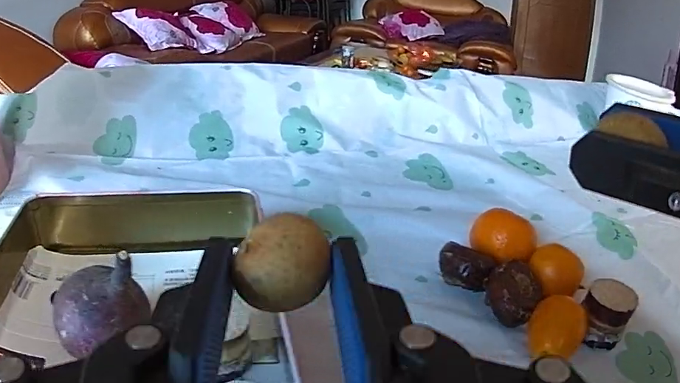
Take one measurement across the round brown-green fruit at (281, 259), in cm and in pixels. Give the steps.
Real span: about 2.6 cm
Edge pixels: (281, 213), (281, 311)
Apparent span = 311 - 213 = 98 px
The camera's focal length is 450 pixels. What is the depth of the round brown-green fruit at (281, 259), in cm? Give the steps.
Distance = focal length * real span / apparent span = 450 * 2.6 / 98 = 11.9 cm
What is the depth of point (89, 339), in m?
0.170
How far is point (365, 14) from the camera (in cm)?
405.7
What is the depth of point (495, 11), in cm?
363.7
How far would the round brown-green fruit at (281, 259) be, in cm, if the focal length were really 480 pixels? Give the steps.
Distance = focal length * real span / apparent span = 480 * 2.6 / 98 = 12.7 cm
